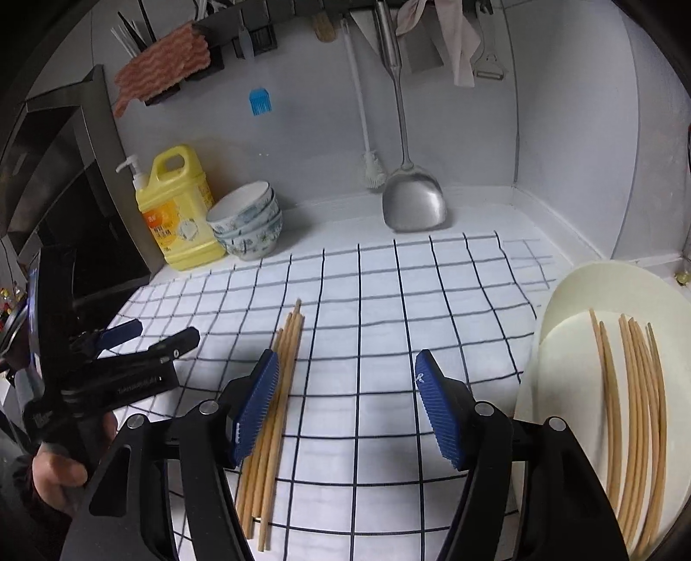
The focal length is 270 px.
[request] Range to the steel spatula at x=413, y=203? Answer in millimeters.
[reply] 348 millimeters.
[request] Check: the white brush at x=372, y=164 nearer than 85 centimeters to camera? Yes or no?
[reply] Yes.
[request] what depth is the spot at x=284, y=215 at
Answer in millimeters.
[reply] 453 millimeters.
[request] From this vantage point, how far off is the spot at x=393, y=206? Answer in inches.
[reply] 14.0 inches.
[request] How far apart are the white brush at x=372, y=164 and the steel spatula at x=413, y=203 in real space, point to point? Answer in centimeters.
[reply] 10.2 centimeters.
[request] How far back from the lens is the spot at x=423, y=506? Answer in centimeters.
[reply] 13.1 centimeters.
